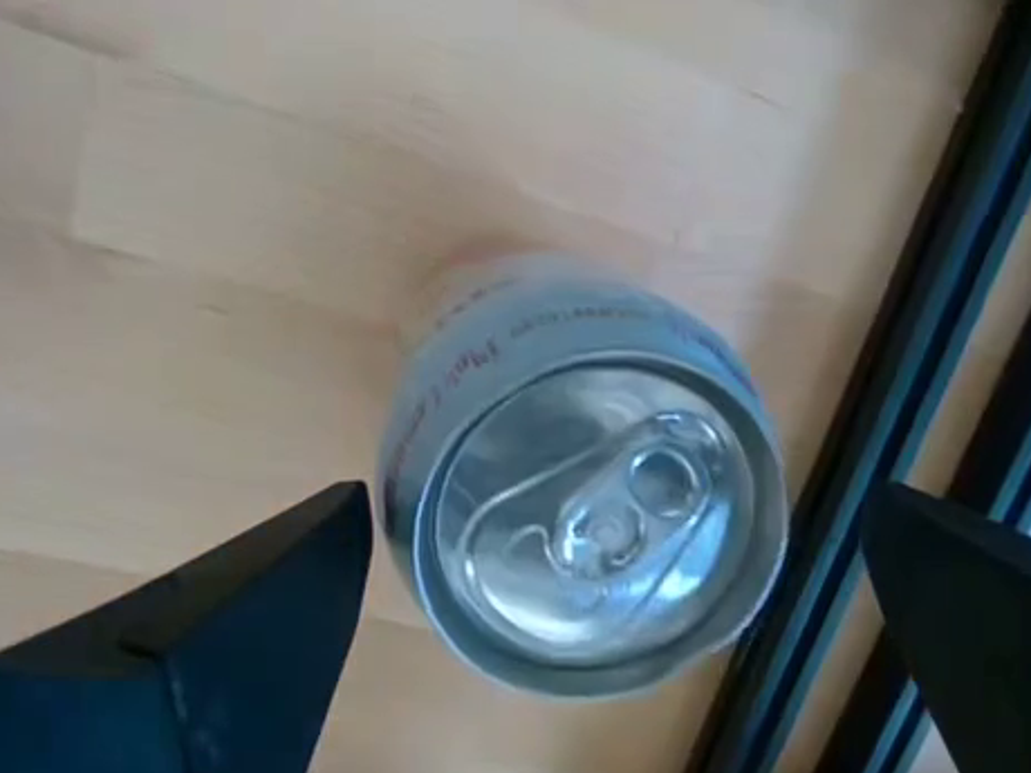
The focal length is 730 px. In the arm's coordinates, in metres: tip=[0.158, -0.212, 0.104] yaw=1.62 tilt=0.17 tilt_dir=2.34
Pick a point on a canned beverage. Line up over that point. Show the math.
Canned beverage: pixel (581, 489)
Where the gripper would land: (614, 510)
Offset right in the picture ~ -0.006 m
Offset up in the picture ~ 0.004 m
Picture right, in the arm's axes = (cos(yaw), sin(yaw)) = (cos(1.62), sin(1.62)) = (-0.049, 0.999)
Picture up, in the arm's axes = (-sin(yaw), cos(yaw)) = (-0.999, -0.049)
Move = offset right * picture right + offset up * picture up = -0.006 * (-0.049, 0.999) + 0.004 * (-0.999, -0.049) = (-0.004, -0.006) m
New position = tip + move = (0.158, -0.212) + (-0.004, -0.006) = (0.154, -0.218) m
Length of the move = sqrt((-0.004)**2 + (-0.006)**2) = 0.007 m
Already lined up (within 0.02 m)? 0.007 < 0.02, so yes
